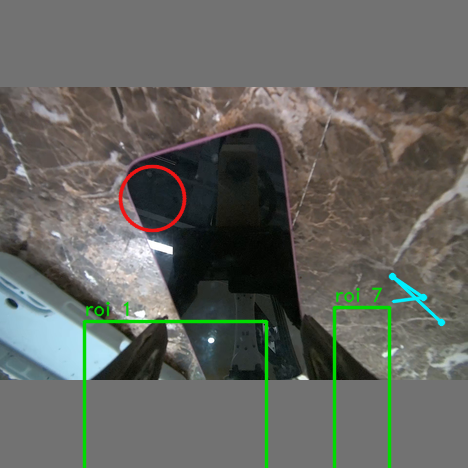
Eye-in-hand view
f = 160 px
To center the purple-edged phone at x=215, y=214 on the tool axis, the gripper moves 0.8 cm to the left and 5.8 cm up.
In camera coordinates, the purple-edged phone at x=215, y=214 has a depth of 8.3 cm.
